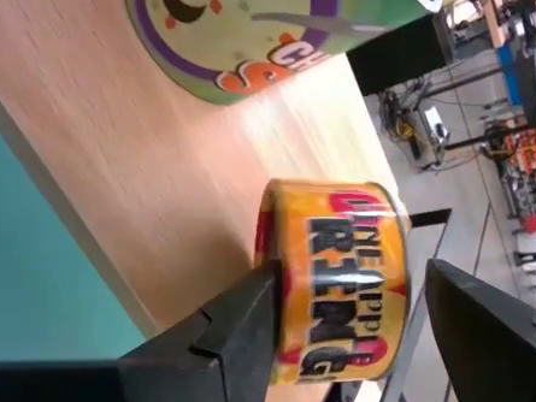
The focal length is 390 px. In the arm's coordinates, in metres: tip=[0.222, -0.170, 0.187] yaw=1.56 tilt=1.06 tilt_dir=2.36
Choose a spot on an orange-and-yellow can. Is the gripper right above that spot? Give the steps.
Orange-and-yellow can: at (335, 283)
Spot straight below the gripper: (364, 282)
Offset right in the picture ~ -0.012 m
Offset up in the picture ~ -0.001 m
Picture right, in the arm's axes = (cos(yaw), sin(yaw)) = (cos(1.56), sin(1.56)) = (0.011, 1.000)
Picture up, in the arm's axes = (-sin(yaw), cos(yaw)) = (-1.000, 0.011)
Move = offset right * picture right + offset up * picture up = -0.012 * (0.011, 1.000) + (-0.001) * (-1.000, 0.011) = (0.001, -0.012) m
New position = tip + move = (0.222, -0.170) + (0.001, -0.012) = (0.223, -0.182) m
Length of the move = sqrt(0.001**2 + (-0.012)**2) = 0.012 m
Lined up (within 0.02 m)? 0.012 < 0.02, so yes
